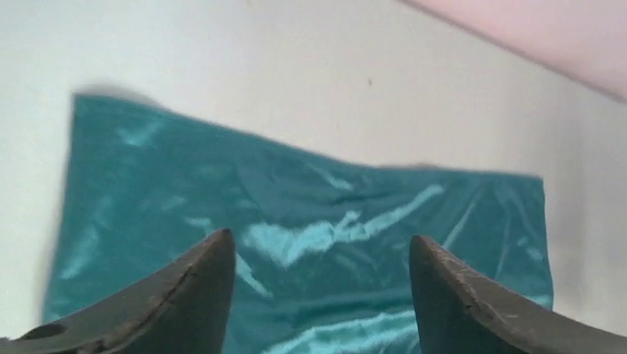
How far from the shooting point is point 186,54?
32.0 centimetres

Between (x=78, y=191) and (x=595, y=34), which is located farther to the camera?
(x=595, y=34)

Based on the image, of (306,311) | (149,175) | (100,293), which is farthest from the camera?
(306,311)

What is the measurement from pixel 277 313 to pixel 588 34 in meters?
0.417

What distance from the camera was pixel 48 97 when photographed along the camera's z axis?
0.274 meters

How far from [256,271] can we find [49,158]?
0.144 m

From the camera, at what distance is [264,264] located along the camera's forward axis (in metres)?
0.325

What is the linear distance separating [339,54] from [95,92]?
18.9 cm

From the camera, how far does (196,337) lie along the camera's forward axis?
10.8cm

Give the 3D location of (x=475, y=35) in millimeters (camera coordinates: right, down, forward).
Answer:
(166, -145, 480)

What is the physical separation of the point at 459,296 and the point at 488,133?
407mm

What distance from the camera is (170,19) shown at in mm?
317

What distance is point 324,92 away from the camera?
373 millimetres

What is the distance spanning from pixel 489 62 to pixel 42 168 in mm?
415

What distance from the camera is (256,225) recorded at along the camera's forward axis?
326 millimetres

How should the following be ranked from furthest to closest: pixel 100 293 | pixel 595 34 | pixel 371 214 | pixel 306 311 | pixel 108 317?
pixel 595 34 → pixel 371 214 → pixel 306 311 → pixel 100 293 → pixel 108 317

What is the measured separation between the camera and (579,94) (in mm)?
566

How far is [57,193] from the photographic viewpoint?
26.9 centimetres

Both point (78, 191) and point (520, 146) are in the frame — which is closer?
point (78, 191)

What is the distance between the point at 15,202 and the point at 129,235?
0.062 meters

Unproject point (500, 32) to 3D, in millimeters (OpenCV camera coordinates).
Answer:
(192, -149, 482)

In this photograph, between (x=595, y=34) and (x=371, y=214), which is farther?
(x=595, y=34)

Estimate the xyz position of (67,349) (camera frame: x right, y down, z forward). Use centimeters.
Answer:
(-3.1, 2.2, 5.9)
